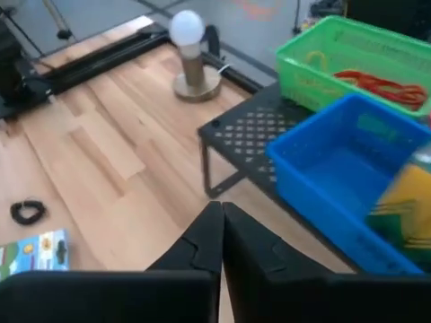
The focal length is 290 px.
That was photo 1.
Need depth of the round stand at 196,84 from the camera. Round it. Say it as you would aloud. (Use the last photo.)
fifty-seven centimetres
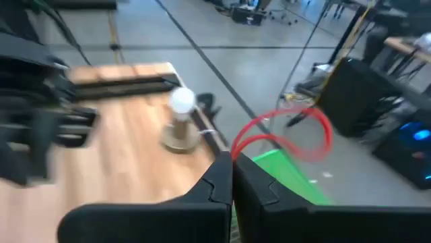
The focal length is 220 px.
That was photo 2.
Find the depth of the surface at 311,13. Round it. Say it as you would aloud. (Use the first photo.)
two hundred fifty-three centimetres
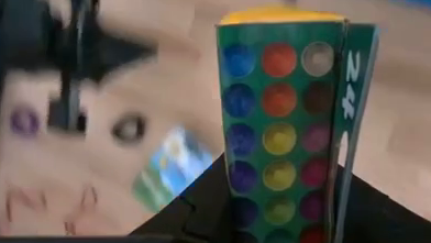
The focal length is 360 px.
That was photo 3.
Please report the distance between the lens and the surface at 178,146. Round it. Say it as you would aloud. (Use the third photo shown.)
forty-five centimetres
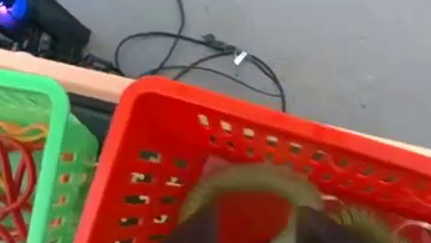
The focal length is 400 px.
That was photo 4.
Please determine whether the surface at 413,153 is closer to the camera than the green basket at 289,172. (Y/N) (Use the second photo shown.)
N
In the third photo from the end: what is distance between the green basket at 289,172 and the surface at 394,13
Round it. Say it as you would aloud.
two hundred eighty-five centimetres
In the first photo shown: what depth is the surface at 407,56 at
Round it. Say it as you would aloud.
thirty-two centimetres
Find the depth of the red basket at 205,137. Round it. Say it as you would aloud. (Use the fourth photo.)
thirteen centimetres
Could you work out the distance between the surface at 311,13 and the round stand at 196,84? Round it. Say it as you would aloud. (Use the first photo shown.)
two hundred forty-one centimetres
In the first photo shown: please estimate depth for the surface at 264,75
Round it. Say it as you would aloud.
two hundred three centimetres
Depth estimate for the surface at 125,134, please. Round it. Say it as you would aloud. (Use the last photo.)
eleven centimetres
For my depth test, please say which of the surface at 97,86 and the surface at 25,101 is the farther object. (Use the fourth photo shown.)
the surface at 97,86
